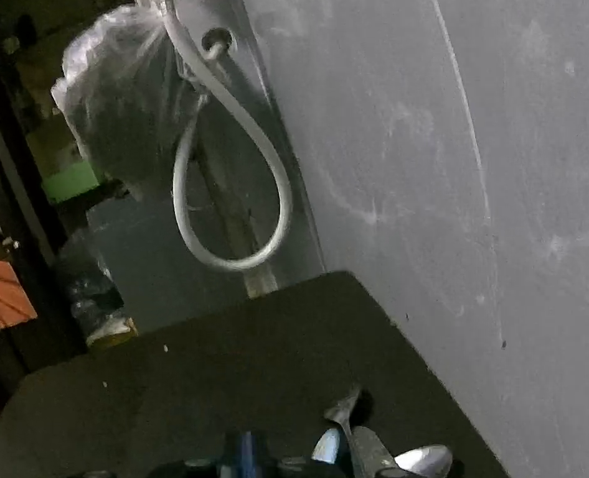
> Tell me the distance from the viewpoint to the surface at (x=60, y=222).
75.3 in.
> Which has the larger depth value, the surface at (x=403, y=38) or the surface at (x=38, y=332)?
The surface at (x=38, y=332).
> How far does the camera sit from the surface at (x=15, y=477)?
13.7 in.
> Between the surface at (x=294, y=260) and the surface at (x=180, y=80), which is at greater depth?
The surface at (x=294, y=260).
